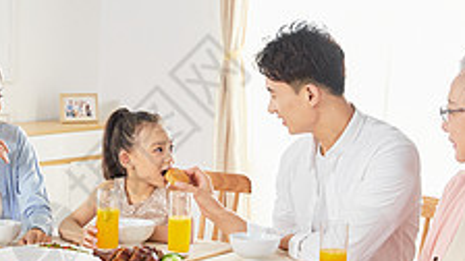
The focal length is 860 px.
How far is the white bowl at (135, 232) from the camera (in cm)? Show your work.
Edges: (118, 230), (154, 230)
True size ≈ 10.8 cm
Apparent size = 154 - 118 = 36 px
Depth = focal length * true size / apparent size = 860 * 10.8 / 36 = 258.0 cm
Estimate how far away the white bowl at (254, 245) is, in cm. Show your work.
Edges: (230, 243), (279, 243)
True size ≈ 13.7 cm
Apparent size = 279 - 230 = 49 px
Depth = focal length * true size / apparent size = 860 * 13.7 / 49 = 240.4 cm
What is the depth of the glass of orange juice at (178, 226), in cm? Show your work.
Edges: (180, 190), (179, 254)
True size ≈ 18.1 cm
Apparent size = sqrt((180 - 179)^2 + (254 - 190)^2) = 64 px
Depth = focal length * true size / apparent size = 860 * 18.1 / 64 = 243.2 cm
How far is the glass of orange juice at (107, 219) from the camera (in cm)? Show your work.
Edges: (109, 180), (106, 250)
True size ≈ 19.7 cm
Apparent size = sqrt((109 - 106)^2 + (250 - 180)^2) = 70 px
Depth = focal length * true size / apparent size = 860 * 19.7 / 70 = 242.0 cm
